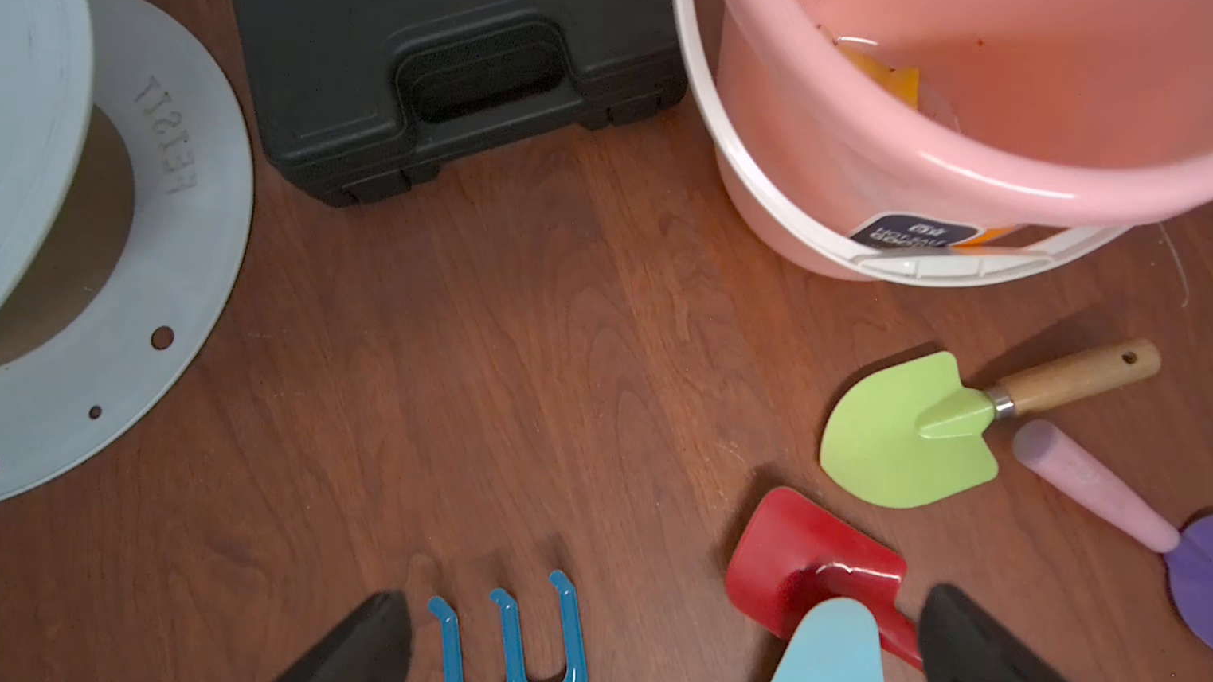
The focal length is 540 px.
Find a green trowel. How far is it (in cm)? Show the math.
Pixel: (905, 449)
Edge pixels: (821, 464), (1158, 352)
Size in the image = sqrt((1158 - 821)^2 + (464 - 352)^2) = 355 px
True size ≈ 19.8 cm
Distance from the camera = focal length * true size / size in the image = 540 * 19.8 / 355 = 30.1 cm
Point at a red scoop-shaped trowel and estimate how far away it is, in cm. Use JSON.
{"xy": [804, 558], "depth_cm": 29.7}
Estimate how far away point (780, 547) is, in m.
0.296
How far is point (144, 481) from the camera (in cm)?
29.3
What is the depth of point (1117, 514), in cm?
29.5
